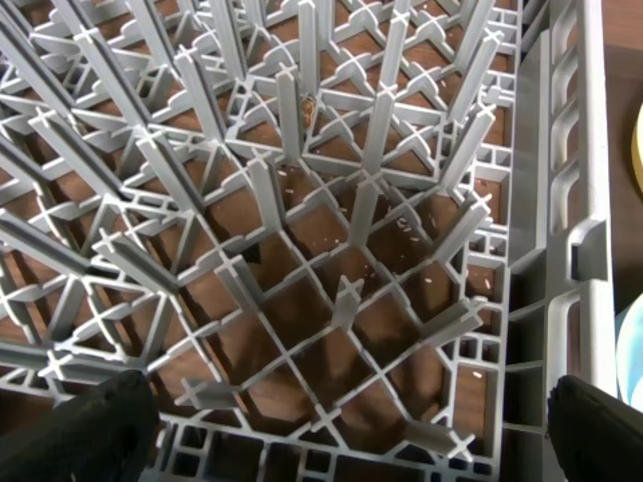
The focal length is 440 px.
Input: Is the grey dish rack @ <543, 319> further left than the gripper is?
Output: No.
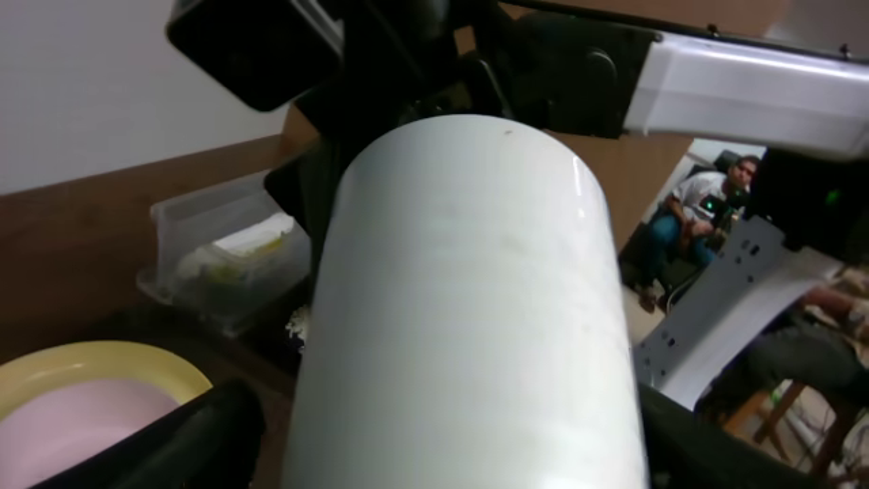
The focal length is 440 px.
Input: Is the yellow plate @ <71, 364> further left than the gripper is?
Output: Yes.
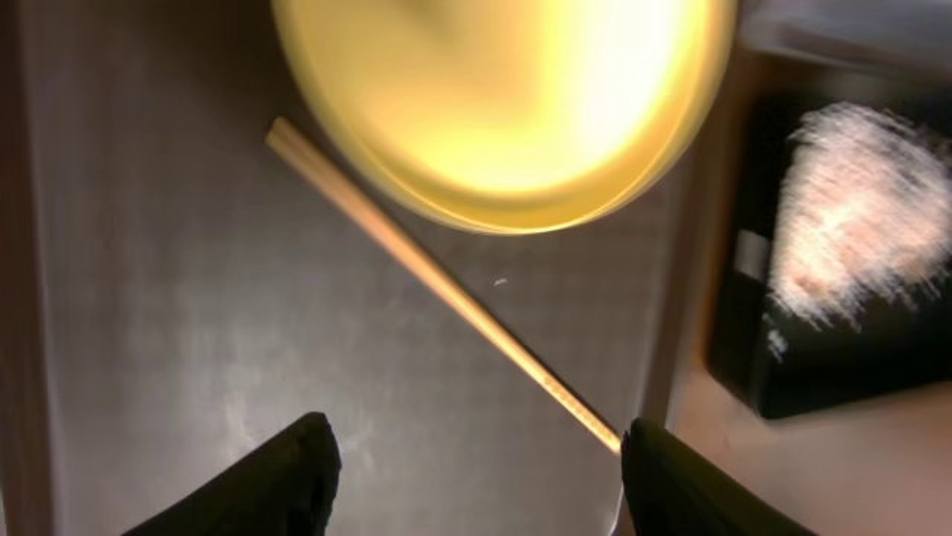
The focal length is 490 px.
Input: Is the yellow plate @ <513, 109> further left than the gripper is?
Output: No.
